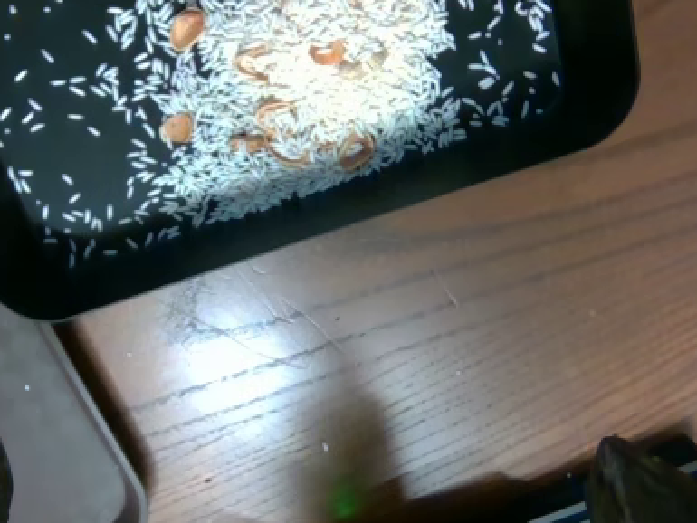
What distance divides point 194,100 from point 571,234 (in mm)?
190

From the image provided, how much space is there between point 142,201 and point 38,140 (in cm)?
5.2

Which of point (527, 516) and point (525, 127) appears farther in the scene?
point (527, 516)

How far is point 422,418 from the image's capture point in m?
0.325

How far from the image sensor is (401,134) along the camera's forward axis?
0.878ft

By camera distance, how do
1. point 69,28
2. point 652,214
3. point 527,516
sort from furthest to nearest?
point 527,516, point 652,214, point 69,28

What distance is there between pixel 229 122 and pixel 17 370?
166mm

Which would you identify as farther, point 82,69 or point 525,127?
point 525,127

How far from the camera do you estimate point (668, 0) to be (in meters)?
0.267

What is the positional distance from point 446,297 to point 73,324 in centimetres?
18.8

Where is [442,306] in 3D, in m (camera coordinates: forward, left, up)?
(0.304, -0.047, -0.023)

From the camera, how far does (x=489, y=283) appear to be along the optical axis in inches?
11.92

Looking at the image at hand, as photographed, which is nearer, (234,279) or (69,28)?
(69,28)

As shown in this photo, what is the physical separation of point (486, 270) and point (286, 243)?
10.7 centimetres

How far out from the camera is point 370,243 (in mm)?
288

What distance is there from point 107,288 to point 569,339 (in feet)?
0.767

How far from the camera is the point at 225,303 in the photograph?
0.948 feet

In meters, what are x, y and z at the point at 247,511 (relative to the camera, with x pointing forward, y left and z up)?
(0.331, 0.059, -0.144)

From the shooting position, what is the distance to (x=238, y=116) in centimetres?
25.5

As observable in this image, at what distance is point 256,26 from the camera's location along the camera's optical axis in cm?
24.4

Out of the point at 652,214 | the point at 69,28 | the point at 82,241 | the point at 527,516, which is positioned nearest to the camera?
the point at 69,28

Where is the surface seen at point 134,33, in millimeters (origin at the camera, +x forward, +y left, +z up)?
(240, 90, 96)

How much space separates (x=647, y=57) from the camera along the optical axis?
0.274 meters
